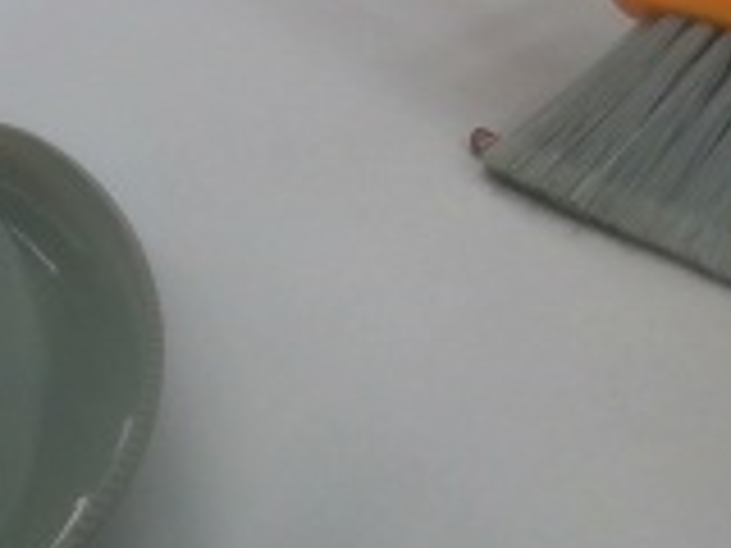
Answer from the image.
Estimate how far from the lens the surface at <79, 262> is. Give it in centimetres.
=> 20.6 cm or so.
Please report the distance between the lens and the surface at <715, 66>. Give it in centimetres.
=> I'd say 28.2 cm.
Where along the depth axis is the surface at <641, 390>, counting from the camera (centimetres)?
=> That's 23.4 cm.
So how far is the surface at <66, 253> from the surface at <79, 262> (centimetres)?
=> Around 0.6 cm, point to point.
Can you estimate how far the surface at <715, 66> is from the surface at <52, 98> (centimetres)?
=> It's about 18.3 cm.
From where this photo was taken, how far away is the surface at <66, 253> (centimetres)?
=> Depth: 21.0 cm.
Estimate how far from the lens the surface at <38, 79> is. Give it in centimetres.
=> About 28.0 cm from the camera.
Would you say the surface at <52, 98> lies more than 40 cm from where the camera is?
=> no
